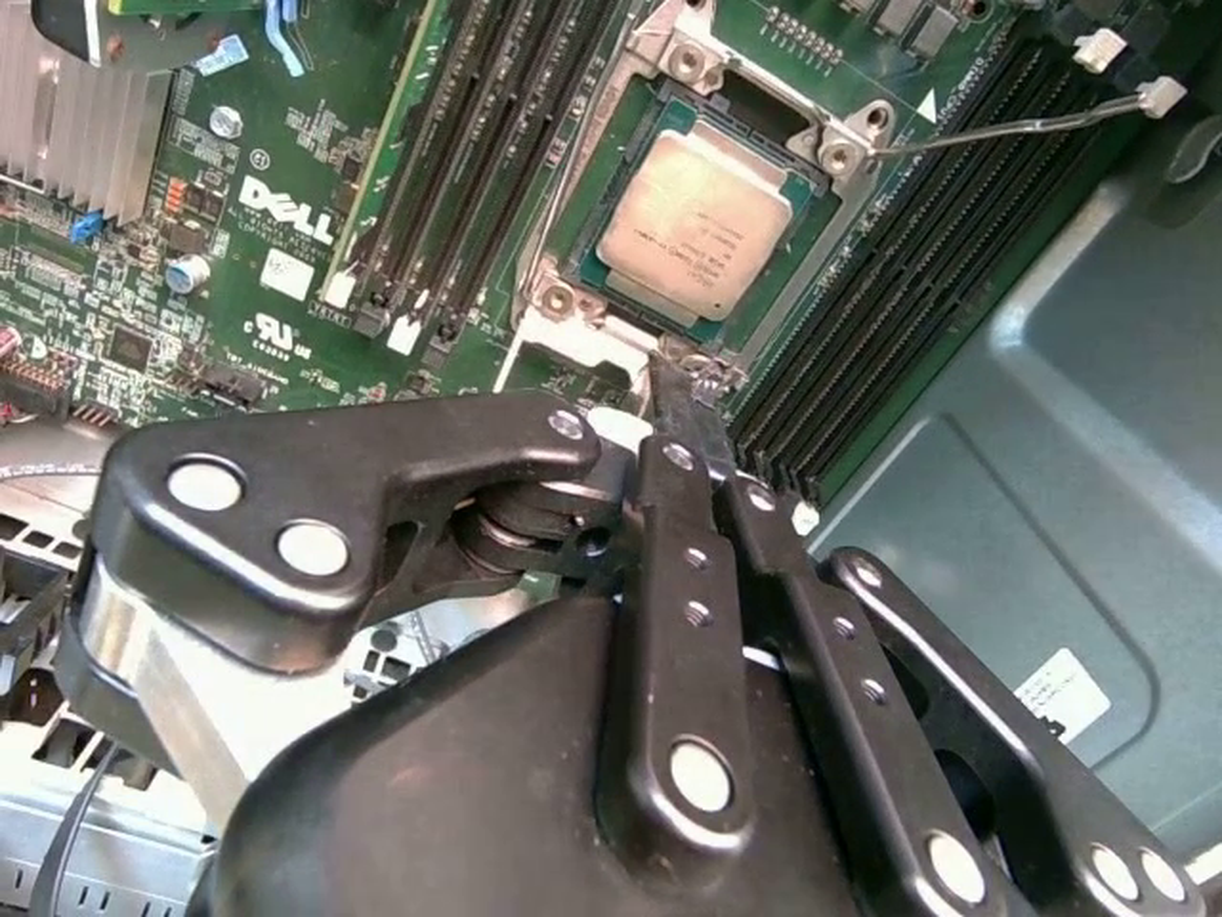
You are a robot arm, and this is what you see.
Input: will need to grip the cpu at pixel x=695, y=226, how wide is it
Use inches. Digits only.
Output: 1.7
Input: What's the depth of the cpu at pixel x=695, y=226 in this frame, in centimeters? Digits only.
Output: 20.1
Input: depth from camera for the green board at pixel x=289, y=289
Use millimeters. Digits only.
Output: 219
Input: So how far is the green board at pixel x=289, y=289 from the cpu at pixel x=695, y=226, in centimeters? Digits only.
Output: 11.8
